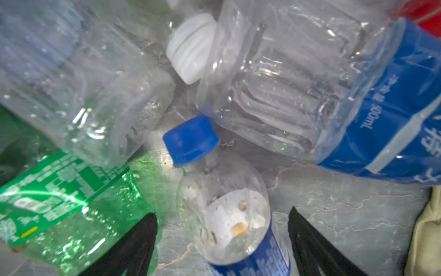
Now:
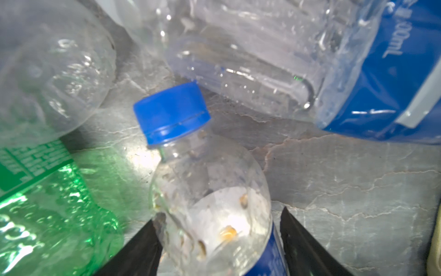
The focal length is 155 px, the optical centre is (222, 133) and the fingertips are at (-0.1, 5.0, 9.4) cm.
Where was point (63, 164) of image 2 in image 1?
[126, 171]
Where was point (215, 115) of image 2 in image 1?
[239, 142]
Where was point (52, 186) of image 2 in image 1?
[120, 187]
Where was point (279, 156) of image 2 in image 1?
[287, 177]
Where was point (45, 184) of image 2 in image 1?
[116, 185]
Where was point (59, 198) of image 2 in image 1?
[123, 196]
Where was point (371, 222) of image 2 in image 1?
[359, 234]
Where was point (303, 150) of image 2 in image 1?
[307, 173]
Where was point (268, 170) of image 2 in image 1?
[278, 187]
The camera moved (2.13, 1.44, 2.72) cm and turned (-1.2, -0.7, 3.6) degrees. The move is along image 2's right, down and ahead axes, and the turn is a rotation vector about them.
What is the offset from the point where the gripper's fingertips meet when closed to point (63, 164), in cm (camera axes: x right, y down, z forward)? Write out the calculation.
Match in image 1: (126, 171)
Lens distortion: small
Without the rotation = (126, 171) rotated by (1.2, 0.7, -3.6) degrees = (132, 173)
Parallax in x = 132 - 63 = 69 px
Pixels from centre = 132 - 222 = -90 px
Depth = (focal length · move right - pixels from centre · move ahead) / parallax = (155 · 2.13 - (-90) · 2.72) / 69 = (330.15 - (-244.8)) / 69 = 574.95 / 69 = 8.3 cm
Right of the camera = (x - centre x) · depth / focal length = (63 - 222) · 8.3 / 155 = -8.5 cm
Down from the camera = (y - centre y) · depth / focal length = (164 - 133) · 8.3 / 155 = 1.7 cm
From the fingertips = (right, down, depth) - fingertips = (-8.5, 1.7, 8.3) - (-0.1, 5.0, 9.4) = (-8.4, -3.3, -1.1) cm
If I closed now, would that point be between the fingertips? no
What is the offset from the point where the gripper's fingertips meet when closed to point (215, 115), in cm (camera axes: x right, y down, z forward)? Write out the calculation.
Match in image 1: (239, 142)
Lens distortion: small
Without the rotation = (239, 142) rotated by (1.2, 0.7, -3.6) degrees = (241, 138)
Parallax in x = 241 - 215 = 26 px
Pixels from centre = 241 - 222 = 19 px
Depth = (focal length · move right - pixels from centre · move ahead) / parallax = (155 · 2.13 - 19 · 2.72) / 26 = (330.15 - 51.68) / 26 = 278.47 / 26 = 10.7 cm
Right of the camera = (x - centre x) · depth / focal length = (215 - 222) · 10.7 / 155 = -0.5 cm
Down from the camera = (y - centre y) · depth / focal length = (115 - 133) · 10.7 / 155 = -1.2 cm
From the fingertips = (right, down, depth) - fingertips = (-0.5, -1.2, 10.7) - (-0.1, 5.0, 9.4) = (-0.4, -6.2, 1.3) cm
If I closed now, would that point be between the fingertips? no
